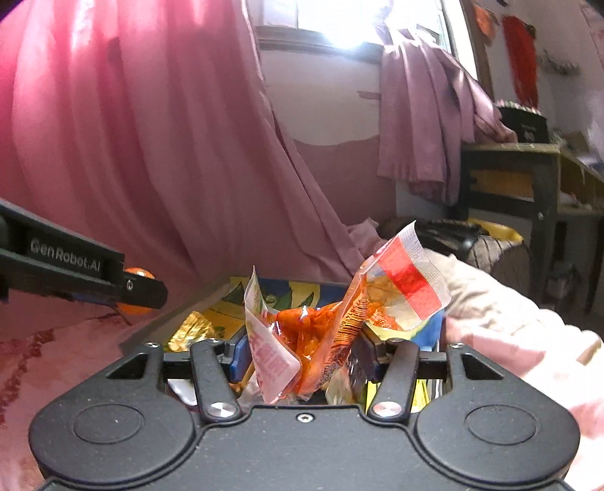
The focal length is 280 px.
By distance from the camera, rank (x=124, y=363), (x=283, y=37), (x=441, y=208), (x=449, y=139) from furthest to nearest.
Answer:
(x=441, y=208)
(x=449, y=139)
(x=283, y=37)
(x=124, y=363)

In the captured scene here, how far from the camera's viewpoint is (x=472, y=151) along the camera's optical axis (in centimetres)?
65.9

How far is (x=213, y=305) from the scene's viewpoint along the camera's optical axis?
1.537ft

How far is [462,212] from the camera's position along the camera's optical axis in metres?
0.764

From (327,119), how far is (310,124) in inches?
1.91

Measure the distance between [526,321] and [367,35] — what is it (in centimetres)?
84.9

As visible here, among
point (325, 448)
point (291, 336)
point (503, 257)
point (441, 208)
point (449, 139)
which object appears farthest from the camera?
point (441, 208)

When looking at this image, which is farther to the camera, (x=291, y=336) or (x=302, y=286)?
(x=302, y=286)

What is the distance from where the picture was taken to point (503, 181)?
0.604 metres

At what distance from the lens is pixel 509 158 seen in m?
0.544

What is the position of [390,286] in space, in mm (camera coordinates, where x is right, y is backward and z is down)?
(36, -114, 11)

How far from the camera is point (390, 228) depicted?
0.670m

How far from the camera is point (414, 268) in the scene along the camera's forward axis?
0.112 m

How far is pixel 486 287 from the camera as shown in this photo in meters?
0.322

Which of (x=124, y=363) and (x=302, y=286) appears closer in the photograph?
(x=124, y=363)

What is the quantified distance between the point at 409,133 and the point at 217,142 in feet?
1.557

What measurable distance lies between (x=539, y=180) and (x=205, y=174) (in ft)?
2.471

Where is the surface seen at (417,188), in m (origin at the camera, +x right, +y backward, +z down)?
(0.312, -0.719, -0.199)

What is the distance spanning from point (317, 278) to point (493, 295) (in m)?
0.302

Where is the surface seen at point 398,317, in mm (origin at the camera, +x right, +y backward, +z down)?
(41, -118, 25)

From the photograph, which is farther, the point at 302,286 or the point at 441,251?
the point at 441,251

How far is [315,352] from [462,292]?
0.303 metres

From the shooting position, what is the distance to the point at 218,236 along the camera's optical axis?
0.548 m
